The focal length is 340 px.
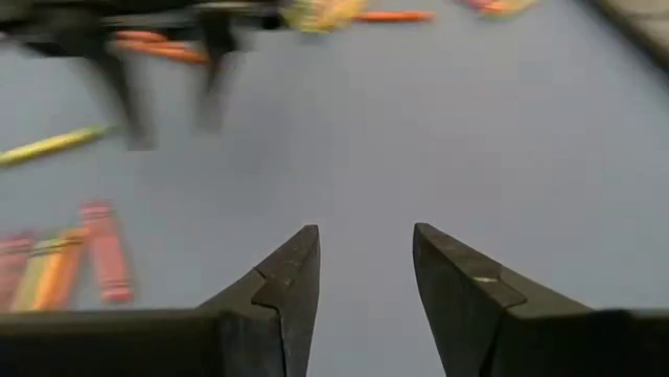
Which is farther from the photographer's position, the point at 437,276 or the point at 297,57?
the point at 297,57

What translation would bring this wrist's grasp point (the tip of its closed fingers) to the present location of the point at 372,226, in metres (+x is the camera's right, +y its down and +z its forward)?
(0.019, 0.012, 0.157)

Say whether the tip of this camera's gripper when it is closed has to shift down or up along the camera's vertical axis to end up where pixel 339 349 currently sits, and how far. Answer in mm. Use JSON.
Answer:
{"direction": "down", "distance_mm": 86}

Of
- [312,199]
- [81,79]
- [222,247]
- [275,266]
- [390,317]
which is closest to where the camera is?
[275,266]

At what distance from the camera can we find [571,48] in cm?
39.4

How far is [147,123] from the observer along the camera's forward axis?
0.317 metres

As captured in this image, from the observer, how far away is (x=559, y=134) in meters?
0.322

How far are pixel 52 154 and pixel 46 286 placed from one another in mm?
128

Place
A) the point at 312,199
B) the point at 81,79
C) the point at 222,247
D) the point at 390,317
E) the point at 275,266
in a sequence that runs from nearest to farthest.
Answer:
the point at 275,266
the point at 390,317
the point at 222,247
the point at 312,199
the point at 81,79

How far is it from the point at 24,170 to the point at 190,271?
18.1cm

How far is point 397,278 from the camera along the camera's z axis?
24.4 cm

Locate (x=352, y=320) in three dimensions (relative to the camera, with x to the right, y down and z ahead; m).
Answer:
(0.012, 0.090, 0.228)

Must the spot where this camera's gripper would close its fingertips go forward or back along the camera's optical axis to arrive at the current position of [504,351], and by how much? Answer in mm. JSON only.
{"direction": "back", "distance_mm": 50}

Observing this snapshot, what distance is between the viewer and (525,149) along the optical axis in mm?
311

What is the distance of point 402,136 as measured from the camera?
316 mm

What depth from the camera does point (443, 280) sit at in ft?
0.270

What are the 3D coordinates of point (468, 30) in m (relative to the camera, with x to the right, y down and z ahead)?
(0.161, -0.187, 0.408)

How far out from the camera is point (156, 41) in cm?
37.1

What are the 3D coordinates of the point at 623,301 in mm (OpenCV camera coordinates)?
(205, 81, 240)

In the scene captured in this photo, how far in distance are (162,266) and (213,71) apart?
0.141 m

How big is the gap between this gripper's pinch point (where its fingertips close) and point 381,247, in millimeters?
152

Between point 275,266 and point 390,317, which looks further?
point 390,317

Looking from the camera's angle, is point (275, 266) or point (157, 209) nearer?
point (275, 266)

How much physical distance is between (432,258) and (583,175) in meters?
0.286

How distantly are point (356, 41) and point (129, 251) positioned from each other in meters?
0.312

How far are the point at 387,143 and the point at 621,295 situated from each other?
0.208 m

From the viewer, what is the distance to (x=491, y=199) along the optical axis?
28.2 centimetres
